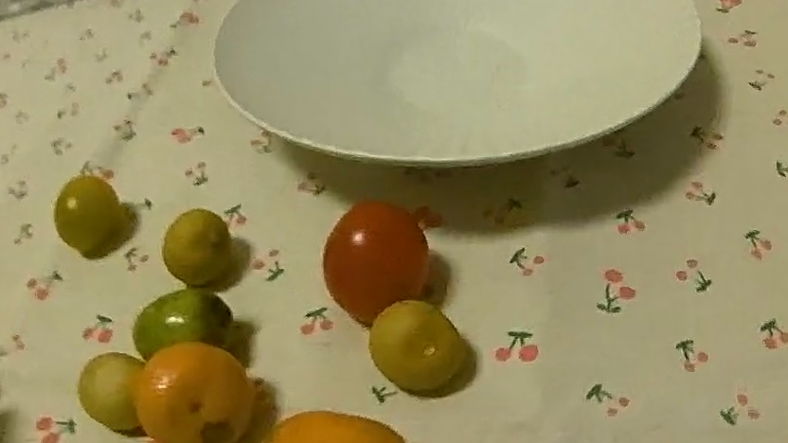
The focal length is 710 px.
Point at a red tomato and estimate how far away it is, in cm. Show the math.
Position in the image: (375, 261)
Edge pixels: (324, 283), (423, 233)
Apparent size = √((423 - 324)² + (283 - 233)²) = 111 px
Actual size ≈ 3.5 cm
Distance from the camera = focal length × actual size / apparent size = 710 × 3.5 / 111 = 22.4 cm
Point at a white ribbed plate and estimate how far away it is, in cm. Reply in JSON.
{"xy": [456, 58], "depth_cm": 32.1}
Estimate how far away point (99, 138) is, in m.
0.327
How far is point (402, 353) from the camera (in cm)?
20.6
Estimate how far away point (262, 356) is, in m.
0.233
